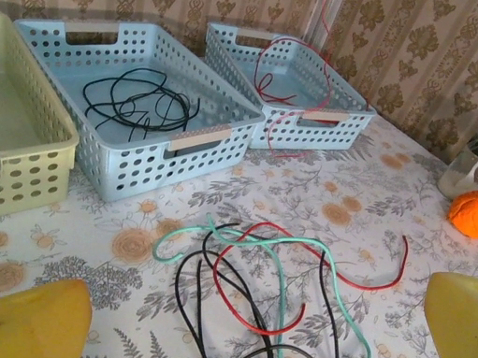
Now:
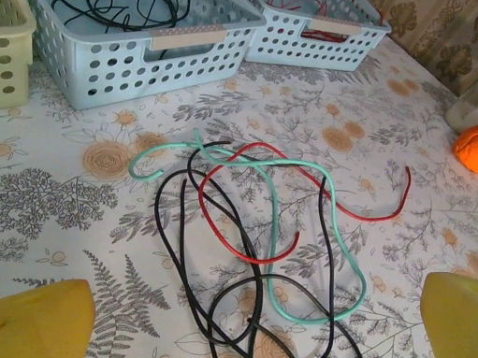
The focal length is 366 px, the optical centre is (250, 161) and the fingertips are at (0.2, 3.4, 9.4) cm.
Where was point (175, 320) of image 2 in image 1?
out of view
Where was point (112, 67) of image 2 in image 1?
[137, 166]
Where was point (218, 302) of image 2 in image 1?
out of view
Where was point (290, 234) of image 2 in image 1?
[297, 305]
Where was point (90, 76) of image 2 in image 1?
[119, 174]
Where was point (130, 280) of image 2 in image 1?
[155, 355]
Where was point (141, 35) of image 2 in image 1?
[161, 139]
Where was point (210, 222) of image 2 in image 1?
[224, 298]
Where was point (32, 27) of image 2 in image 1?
[76, 141]
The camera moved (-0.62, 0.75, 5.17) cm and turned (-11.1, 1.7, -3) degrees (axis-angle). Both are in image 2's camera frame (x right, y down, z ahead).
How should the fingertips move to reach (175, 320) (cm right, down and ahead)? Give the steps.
Match in image 1: out of view, so can't triangulate
Estimated depth: about 24.4 cm
Right of the camera = (x - centre x) * depth / focal length = (175 - 250) * 24.4 / 366 = -5.0 cm
Down from the camera = (y - centre y) * depth / focal length = (320 - 161) * 24.4 / 366 = 10.6 cm
From the fingertips = (right, down, depth) - fingertips = (-5.0, 10.6, 24.4) - (0.2, 3.4, 9.4) = (-5.2, 7.2, 15.0) cm
Between the fingers? no
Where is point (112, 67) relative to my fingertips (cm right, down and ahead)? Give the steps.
Match in image 1: (137, 166)
Lens distortion: small
Corrected for the turn = (137, 166) rotated by (11.1, -1.7, 3) degrees = (125, 88)
Shift in y = 88 - 67 = 21 px
Pixels from centre = 88 - 161 = -73 px
Depth = (focal length * move down - pixels from centre * move ahead) / shift = (366 * 0.75 - (-73) * 5.17) / 21 = (274.5 - (-377.41)) / 21 = 651.91 / 21 = 31.0 cm
Right of the camera = (x - centre x) * depth / focal length = (112 - 250) * 31.0 / 366 = -11.7 cm
Down from the camera = (y - centre y) * depth / focal length = (67 - 161) * 31.0 / 366 = -8.0 cm
From the fingertips = (right, down, depth) - fingertips = (-11.7, -8.0, 31.0) - (0.2, 3.4, 9.4) = (-11.9, -11.4, 21.6) cm
Between the fingers? no
